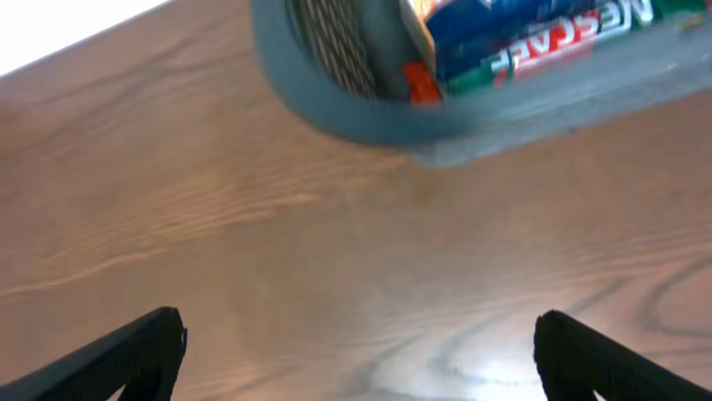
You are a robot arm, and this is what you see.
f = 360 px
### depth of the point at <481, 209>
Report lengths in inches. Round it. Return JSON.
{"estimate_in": 16}

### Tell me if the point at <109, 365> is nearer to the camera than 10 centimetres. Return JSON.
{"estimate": true}

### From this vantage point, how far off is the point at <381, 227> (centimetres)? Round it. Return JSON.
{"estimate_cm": 42}

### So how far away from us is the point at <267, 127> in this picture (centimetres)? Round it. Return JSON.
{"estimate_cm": 47}

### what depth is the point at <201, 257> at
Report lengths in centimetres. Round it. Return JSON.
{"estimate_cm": 46}

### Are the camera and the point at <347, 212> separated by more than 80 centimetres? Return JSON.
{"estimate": false}

